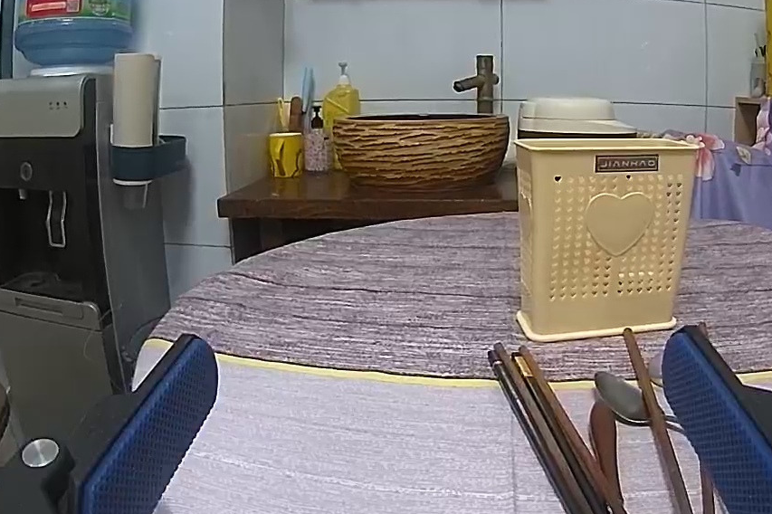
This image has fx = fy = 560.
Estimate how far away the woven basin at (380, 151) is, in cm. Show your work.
Physical span ≈ 14.5 cm
Edges: (421, 115), (421, 189)
Span in the image = 189 - 115 = 74 px
Distance = focal length × physical span / span in the image = 560 × 14.5 / 74 = 109.7 cm
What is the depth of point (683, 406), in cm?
9.4
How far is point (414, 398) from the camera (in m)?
0.341
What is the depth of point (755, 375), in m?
0.335
